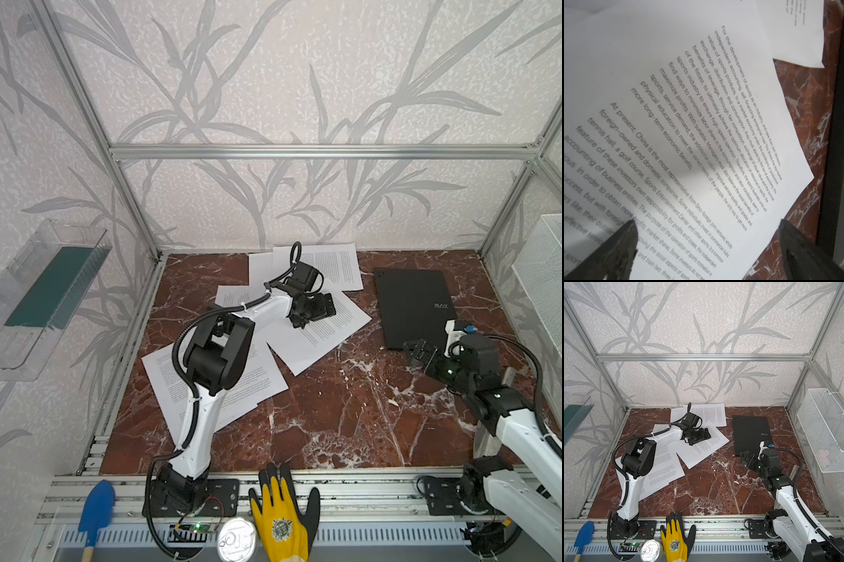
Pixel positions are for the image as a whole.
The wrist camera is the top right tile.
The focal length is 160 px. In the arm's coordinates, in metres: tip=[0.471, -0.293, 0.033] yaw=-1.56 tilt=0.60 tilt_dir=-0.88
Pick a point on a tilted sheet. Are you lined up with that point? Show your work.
Tilted sheet: at (677, 121)
Where the gripper would land if lowered vertically: (691, 212)
Gap right in the picture ≈ -0.009 m
Gap up in the picture ≈ 0.060 m
Picture right, in the arm's axes = (cos(yaw), sin(yaw)) = (cos(-1.56), sin(-1.56)) = (0.011, -1.000)
Picture up, in the arm's axes = (-sin(yaw), cos(yaw)) = (1.000, 0.011)
Move = gap right × picture right + gap up × picture up = -0.009 × (0.011, -1.000) + 0.060 × (1.000, 0.011) = (0.060, 0.010) m
Goal = tip + move = (0.471, -0.293) + (0.060, 0.010) = (0.531, -0.283) m
Distance to move = √(0.060² + 0.010²) = 0.061 m
Lined up (within 0.02 m)? 0.061 ≥ 0.02, so no
